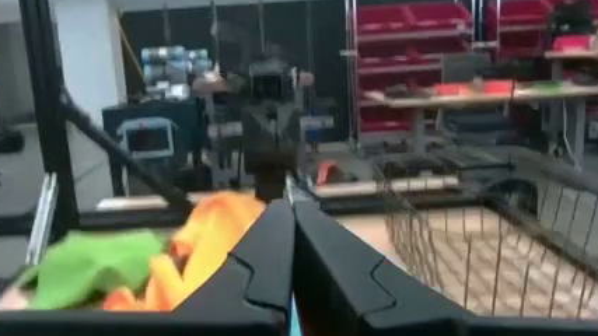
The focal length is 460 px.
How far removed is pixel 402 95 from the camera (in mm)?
3087

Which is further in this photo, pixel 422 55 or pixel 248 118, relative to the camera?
pixel 422 55

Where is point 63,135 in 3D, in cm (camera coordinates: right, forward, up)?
(-39.4, 72.2, 5.4)

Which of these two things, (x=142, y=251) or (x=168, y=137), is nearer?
(x=142, y=251)

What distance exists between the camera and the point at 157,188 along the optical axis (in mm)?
756

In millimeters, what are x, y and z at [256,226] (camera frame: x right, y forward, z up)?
(-9, 90, -11)

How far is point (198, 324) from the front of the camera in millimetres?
35

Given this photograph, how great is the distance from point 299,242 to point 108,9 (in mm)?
4803

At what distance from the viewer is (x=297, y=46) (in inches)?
170.19

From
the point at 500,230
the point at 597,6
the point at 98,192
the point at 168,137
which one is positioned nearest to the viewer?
the point at 500,230

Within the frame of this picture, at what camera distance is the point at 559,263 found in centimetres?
59.2

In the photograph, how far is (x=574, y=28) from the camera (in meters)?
3.98

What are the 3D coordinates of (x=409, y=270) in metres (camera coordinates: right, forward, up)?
(0.135, 0.594, -0.127)

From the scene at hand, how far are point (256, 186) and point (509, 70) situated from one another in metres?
3.08

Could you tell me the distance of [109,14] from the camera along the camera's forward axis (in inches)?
166.29

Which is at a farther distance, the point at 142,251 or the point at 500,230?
the point at 500,230

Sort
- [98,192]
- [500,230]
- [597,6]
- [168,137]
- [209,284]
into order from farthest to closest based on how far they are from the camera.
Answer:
[597,6] > [98,192] > [168,137] > [500,230] > [209,284]

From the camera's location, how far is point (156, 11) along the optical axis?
4244mm

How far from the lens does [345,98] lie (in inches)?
172.32

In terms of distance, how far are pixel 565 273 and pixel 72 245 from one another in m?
0.61

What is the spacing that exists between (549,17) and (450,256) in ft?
13.78

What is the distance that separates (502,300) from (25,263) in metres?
0.63

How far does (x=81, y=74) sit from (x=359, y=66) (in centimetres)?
270.2
